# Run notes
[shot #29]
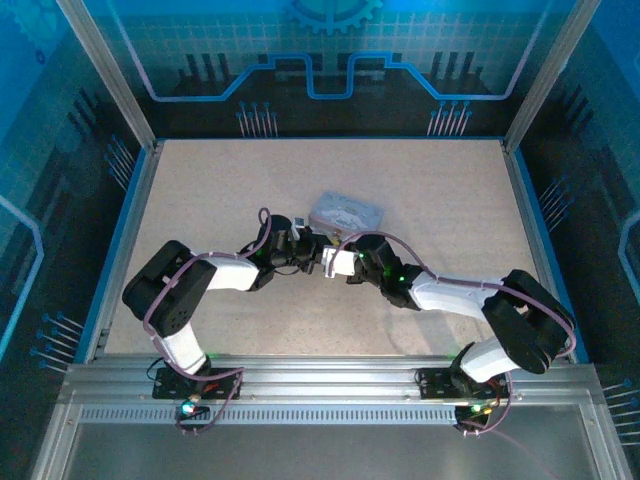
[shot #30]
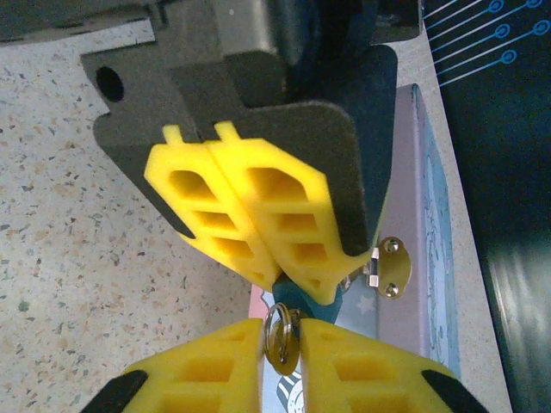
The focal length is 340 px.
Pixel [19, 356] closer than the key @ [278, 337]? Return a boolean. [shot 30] false
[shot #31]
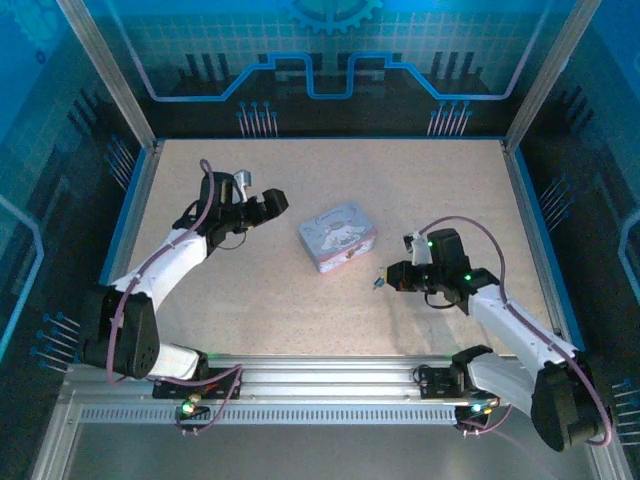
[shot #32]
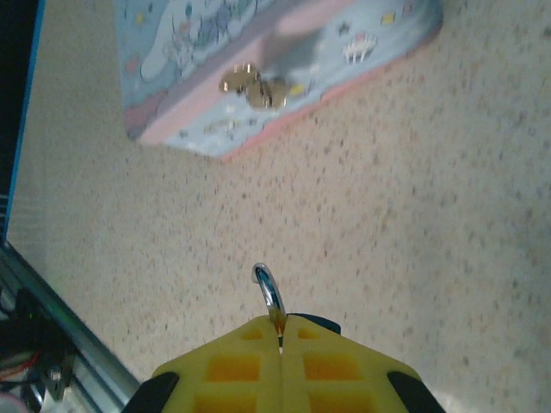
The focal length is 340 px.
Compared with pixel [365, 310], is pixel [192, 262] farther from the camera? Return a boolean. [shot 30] true
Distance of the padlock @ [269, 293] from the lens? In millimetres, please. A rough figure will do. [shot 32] 93 millimetres
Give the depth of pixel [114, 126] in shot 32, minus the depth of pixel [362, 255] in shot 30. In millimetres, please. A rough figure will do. 304 millimetres
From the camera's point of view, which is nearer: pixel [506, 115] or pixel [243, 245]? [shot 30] pixel [243, 245]
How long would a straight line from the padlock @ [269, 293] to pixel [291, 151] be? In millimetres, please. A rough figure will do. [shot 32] 139 millimetres
